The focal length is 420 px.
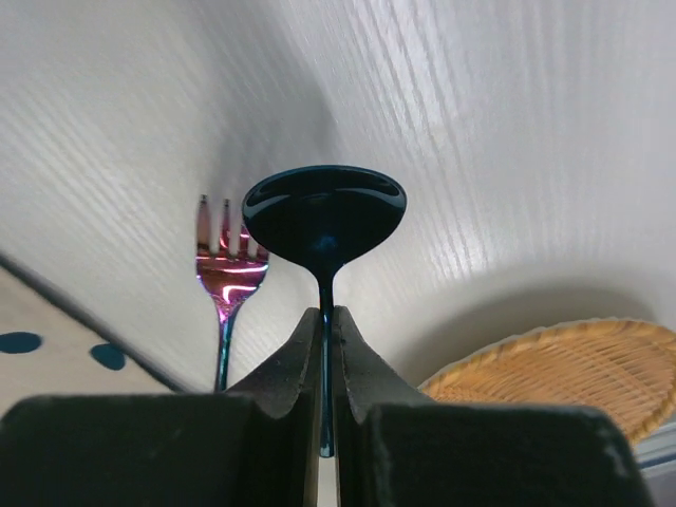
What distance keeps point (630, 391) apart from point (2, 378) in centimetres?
32.4

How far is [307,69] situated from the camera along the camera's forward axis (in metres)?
0.118

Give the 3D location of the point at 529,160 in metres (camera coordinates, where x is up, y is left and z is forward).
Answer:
(0.035, -0.068, 0.147)

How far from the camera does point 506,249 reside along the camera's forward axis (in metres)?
0.173

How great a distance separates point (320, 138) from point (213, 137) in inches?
1.30

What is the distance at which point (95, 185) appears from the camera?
13.1 centimetres

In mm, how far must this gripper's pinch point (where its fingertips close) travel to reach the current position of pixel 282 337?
47

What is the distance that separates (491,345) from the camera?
0.590 ft

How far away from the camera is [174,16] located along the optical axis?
0.106 meters

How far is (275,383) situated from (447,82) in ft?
0.332

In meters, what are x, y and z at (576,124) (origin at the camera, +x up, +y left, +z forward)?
(0.046, -0.082, 0.141)

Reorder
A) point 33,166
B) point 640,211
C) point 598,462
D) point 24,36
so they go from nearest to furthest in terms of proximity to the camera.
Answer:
point 598,462 < point 24,36 < point 33,166 < point 640,211

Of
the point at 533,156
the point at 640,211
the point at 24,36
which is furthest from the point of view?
the point at 640,211

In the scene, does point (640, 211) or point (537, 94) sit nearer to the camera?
point (537, 94)

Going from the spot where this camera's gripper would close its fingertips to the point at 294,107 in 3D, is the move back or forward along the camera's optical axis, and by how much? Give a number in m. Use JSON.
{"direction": "back", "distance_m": 0.025}

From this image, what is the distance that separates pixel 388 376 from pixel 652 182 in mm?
146

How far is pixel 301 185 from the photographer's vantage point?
113 millimetres

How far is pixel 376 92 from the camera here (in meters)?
0.125

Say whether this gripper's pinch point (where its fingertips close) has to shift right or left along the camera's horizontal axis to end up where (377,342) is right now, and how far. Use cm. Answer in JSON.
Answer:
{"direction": "right", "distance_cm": 2.3}

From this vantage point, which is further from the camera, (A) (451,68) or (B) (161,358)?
(B) (161,358)

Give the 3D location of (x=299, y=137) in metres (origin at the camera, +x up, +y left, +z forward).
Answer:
(0.038, 0.012, 0.131)

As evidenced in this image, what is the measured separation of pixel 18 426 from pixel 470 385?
0.679 ft

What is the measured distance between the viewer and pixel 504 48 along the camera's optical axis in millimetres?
122

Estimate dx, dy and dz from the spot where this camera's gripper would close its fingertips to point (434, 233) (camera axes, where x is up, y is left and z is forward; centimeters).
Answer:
(2.9, -4.2, 1.3)

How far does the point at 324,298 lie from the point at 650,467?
381 millimetres

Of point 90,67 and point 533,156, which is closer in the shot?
point 90,67

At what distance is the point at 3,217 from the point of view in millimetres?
133
